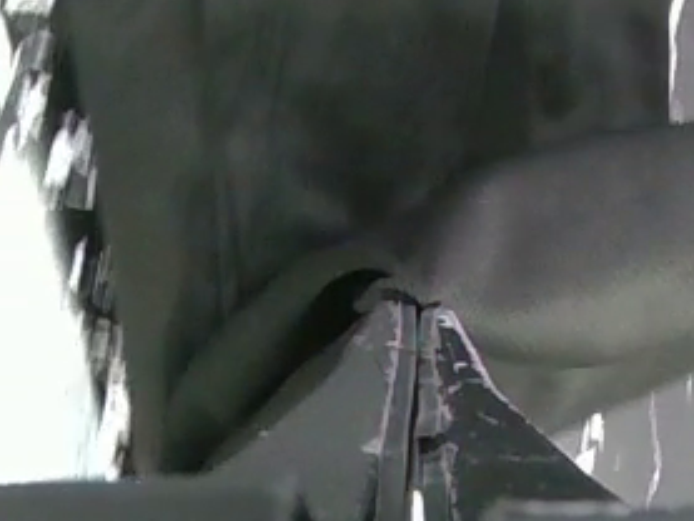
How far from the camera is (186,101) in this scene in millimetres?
282

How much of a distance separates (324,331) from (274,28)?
0.091m

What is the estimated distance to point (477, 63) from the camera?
1.077ft

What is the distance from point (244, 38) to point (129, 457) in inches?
5.11

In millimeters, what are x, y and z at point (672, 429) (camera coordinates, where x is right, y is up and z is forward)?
(145, -75, 428)

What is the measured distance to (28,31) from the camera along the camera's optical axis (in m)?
0.261

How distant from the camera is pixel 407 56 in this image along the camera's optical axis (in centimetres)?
31.4

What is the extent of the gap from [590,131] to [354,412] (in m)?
0.282

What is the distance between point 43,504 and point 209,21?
0.846 ft

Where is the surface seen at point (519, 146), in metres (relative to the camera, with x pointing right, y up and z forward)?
(0.062, 0.041, 0.343)

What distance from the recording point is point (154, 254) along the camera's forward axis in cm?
28.5

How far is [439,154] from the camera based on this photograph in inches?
12.87

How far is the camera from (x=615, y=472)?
41.4cm

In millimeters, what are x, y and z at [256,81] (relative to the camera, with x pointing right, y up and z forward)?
(-26, 54, 292)

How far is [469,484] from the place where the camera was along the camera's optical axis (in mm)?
80

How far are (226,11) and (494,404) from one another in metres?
0.207

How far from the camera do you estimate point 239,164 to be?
29.4 centimetres
